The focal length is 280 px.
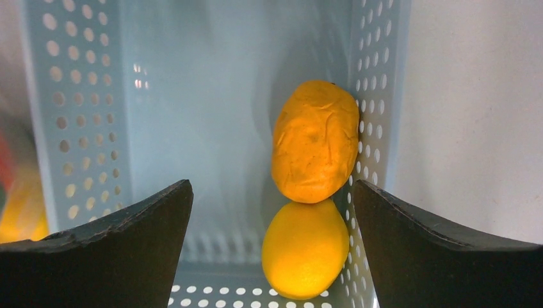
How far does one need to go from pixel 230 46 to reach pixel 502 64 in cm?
22.4

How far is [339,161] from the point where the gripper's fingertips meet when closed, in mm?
62

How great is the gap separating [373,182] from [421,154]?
0.301 feet

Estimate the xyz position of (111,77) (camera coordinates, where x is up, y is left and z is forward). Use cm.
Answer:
(6.2, 13.1, 22.0)

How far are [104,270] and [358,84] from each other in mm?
196

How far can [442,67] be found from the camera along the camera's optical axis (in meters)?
0.225

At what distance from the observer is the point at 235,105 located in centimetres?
23.4

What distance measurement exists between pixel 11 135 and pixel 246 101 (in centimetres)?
21.6

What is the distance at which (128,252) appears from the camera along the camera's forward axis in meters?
0.085

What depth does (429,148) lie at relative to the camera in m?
0.238

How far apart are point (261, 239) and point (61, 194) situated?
6.20 inches

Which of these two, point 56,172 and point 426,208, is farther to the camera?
point 426,208

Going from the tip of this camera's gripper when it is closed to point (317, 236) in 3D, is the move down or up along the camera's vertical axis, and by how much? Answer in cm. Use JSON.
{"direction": "down", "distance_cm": 4.1}

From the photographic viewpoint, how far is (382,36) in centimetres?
16.4

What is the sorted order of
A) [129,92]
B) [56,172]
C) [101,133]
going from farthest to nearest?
[129,92] → [101,133] → [56,172]

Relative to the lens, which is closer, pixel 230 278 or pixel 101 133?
pixel 101 133

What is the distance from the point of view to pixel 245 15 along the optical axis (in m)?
0.220

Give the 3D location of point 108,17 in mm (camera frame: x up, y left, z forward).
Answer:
(107, 129, 212)

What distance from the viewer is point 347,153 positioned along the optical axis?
0.622 ft

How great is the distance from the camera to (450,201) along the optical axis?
246 mm

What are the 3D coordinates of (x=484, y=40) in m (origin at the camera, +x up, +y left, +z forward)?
(0.093, -0.171, 0.221)

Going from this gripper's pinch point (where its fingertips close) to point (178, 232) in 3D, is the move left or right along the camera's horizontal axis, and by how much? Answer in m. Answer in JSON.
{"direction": "left", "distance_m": 0.044}

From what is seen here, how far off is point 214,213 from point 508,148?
0.870ft

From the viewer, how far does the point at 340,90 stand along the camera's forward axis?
0.197m

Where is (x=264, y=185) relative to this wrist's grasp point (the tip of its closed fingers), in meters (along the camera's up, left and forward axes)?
(-0.009, 0.008, 0.096)

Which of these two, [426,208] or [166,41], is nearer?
[166,41]

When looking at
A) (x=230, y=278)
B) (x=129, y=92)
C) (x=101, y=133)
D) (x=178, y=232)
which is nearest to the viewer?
(x=178, y=232)
